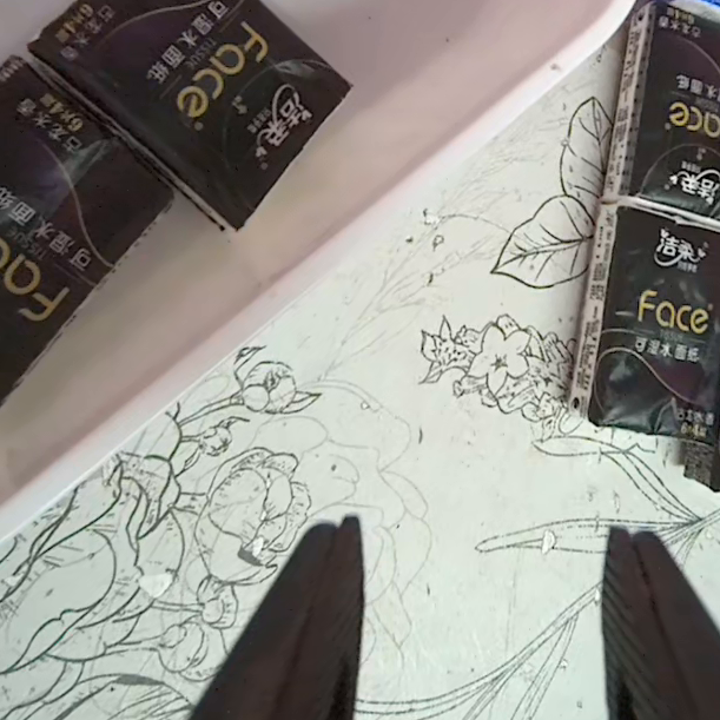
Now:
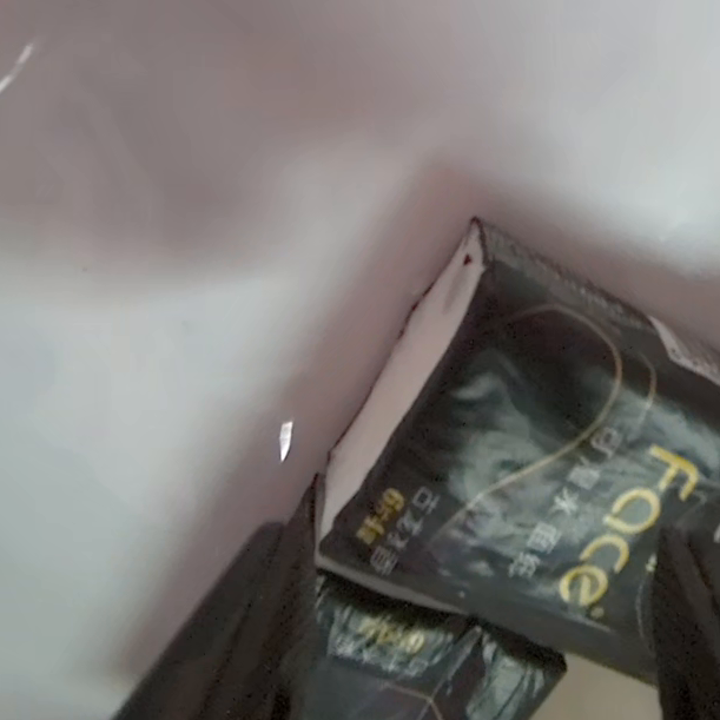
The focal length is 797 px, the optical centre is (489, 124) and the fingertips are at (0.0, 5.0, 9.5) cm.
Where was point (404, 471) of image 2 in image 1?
out of view
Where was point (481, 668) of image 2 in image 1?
[115, 167]
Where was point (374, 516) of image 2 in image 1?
[71, 21]
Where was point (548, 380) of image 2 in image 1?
out of view
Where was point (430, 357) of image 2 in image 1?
out of view
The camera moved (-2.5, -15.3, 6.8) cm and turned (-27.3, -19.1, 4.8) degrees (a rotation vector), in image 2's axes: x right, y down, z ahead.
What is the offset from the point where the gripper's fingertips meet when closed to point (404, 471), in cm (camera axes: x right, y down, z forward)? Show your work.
Same point in image 1: out of view, so can't triangulate
Depth by eye ≈ 10.5 cm
Right of the camera ≈ -1.1 cm
Down from the camera ≈ 4.3 cm
From the fingertips = (right, down, depth) − fingertips = (-1.1, 4.3, 10.5) − (0.0, 5.0, 9.5) = (-1.1, -0.7, 1.0) cm
Between the fingers? maybe
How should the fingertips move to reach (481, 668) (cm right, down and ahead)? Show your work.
Same point in image 1: (115, 167)
Lens distortion: small
Without the rotation = (115, 167) rotated by (27.3, 19.1, -4.8) degrees = (380, -201)
Parallax in y = -201 − 668 = -869 px
Pixels from centre = -201 − 124 = -325 px
Depth = (focal length × move down − pixels from centre × move ahead) ÷ parallax = (797 × (-15.3) − (-325) × 6.8) ÷ (-869) = (-12194.1 − (-2210)) ÷ (-869) = -9984.1 ÷ (-869) = 11.5 cm
Right of the camera ≈ -0.1 cm
Down from the camera ≈ 7.4 cm
From the fingertips = (right, down, depth) − fingertips = (-0.1, 7.4, 11.5) − (0.0, 5.0, 9.5) = (-0.1, 2.4, 2.0) cm
Between the fingers? no
